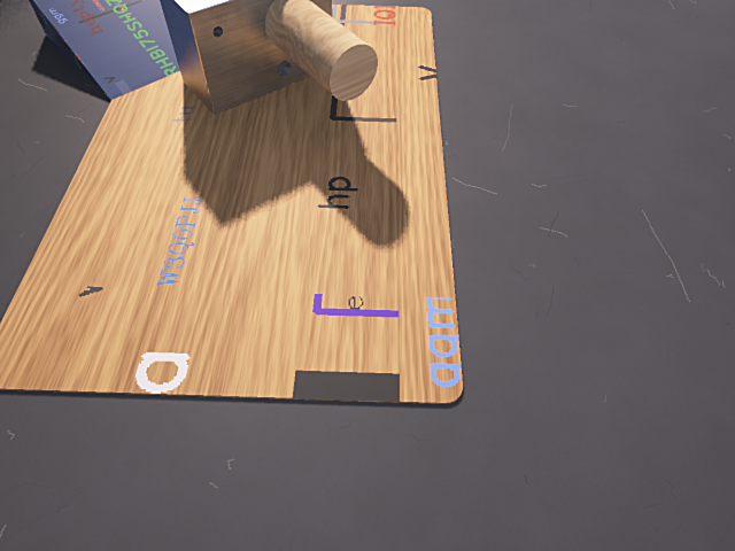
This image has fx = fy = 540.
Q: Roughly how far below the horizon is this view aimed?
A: 54 deg
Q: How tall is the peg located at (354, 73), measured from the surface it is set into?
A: 6 centimetres
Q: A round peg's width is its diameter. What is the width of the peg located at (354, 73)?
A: 3 centimetres
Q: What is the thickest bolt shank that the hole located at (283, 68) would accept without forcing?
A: 1 centimetre
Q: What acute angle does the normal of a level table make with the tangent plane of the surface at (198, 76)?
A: 1 deg
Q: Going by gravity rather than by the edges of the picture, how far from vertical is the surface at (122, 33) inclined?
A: 73 deg
